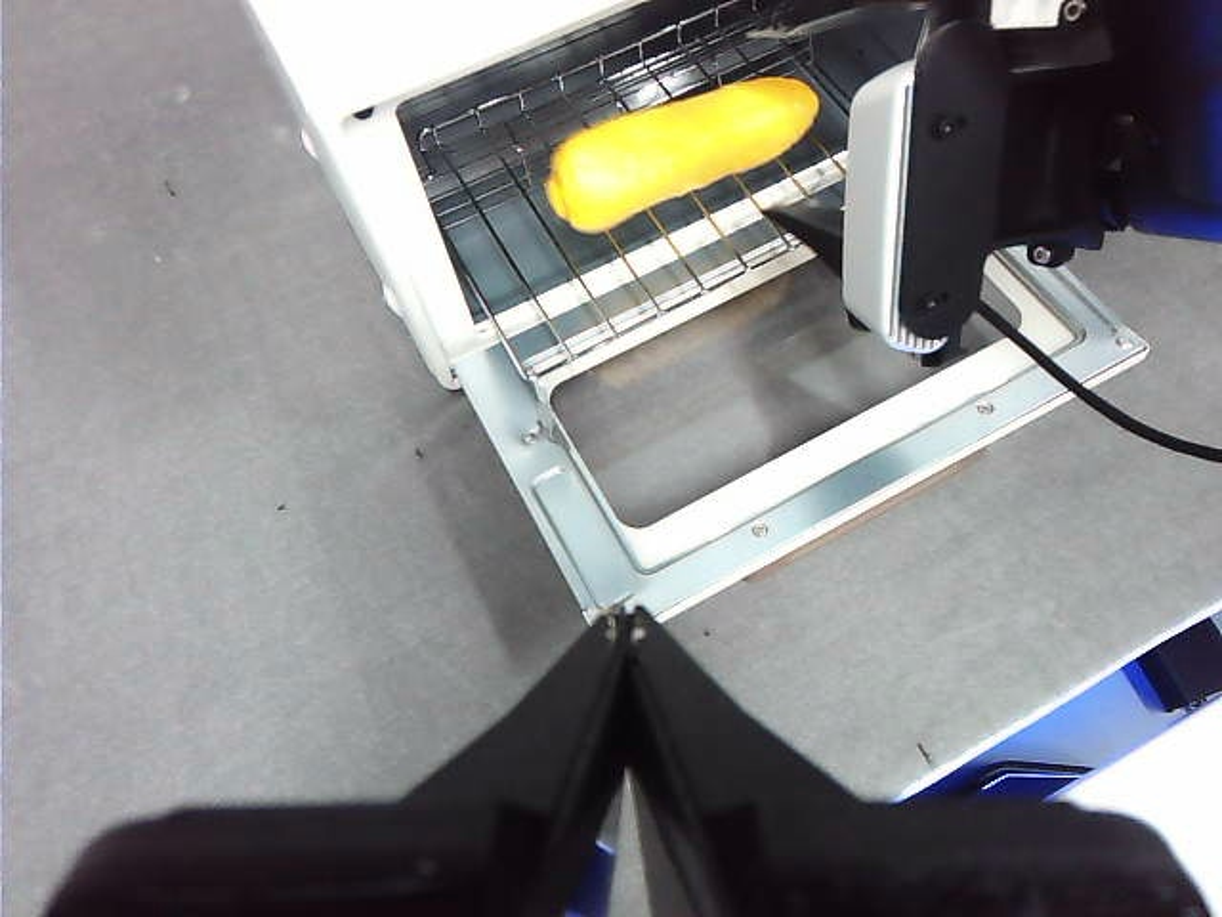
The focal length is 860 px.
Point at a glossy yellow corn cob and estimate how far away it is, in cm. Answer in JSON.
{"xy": [655, 153], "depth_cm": 37.6}
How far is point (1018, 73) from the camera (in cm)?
21.4
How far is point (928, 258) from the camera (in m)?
0.234
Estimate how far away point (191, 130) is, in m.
0.563
